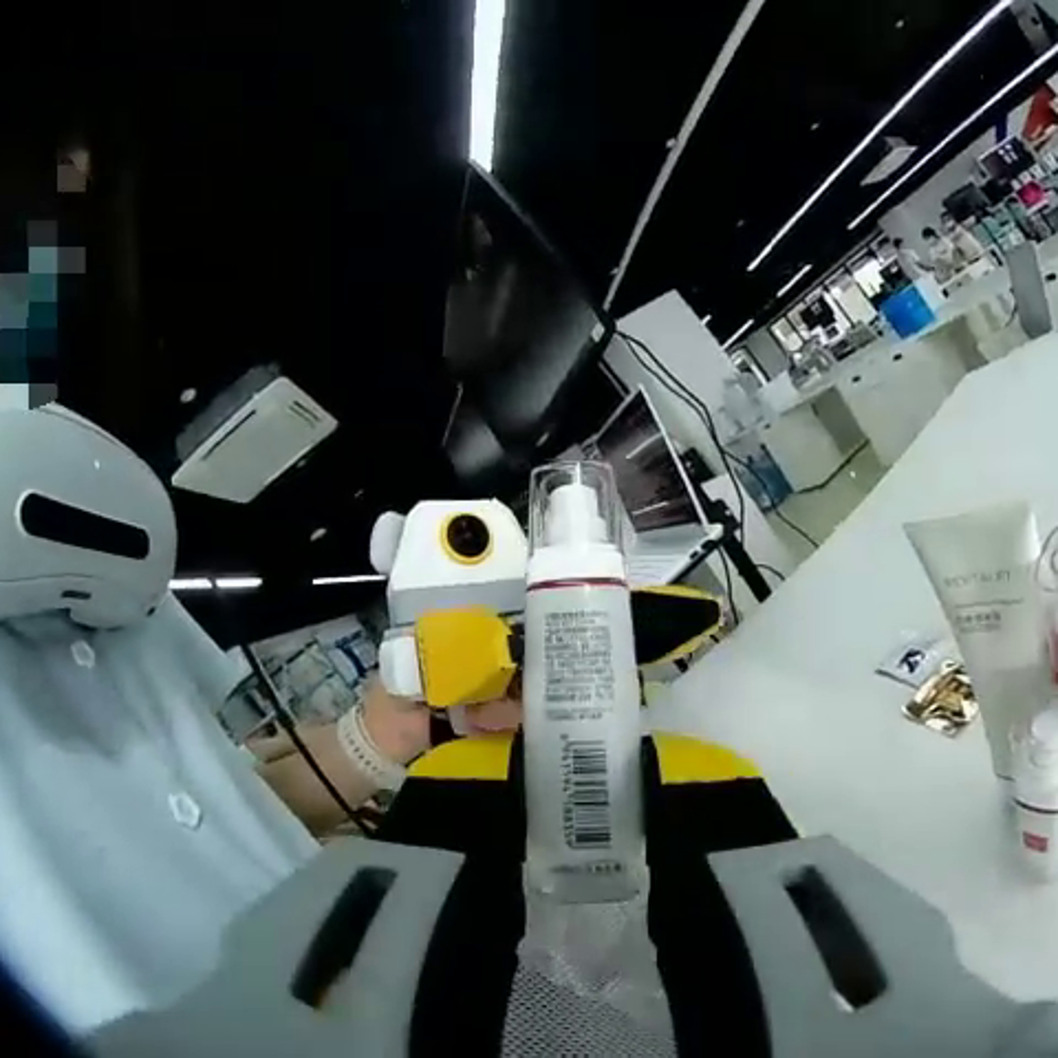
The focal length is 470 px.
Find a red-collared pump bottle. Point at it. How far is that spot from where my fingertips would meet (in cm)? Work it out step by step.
Where the fingertips would meet: pixel (628, 718), depth ≈ 12.8 cm
Red-collared pump bottle: pixel (578, 673), depth ≈ 10.6 cm
Ahead = object depth − fingertip depth = 10.6 − 12.8 = -2.2 cm
Right of the fingertips ≈ -1.4 cm
Down from the fingertips ≈ -2.1 cm
Total distance = √(ahead² + right² + down²) = √((-2.2)² + (-1.4)² + (-2.1)²) = 3.3 cm
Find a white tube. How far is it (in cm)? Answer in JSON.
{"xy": [979, 552], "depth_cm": 12.5}
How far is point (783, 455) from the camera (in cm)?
359.0
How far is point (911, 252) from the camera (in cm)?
369.4
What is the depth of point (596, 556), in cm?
12.1
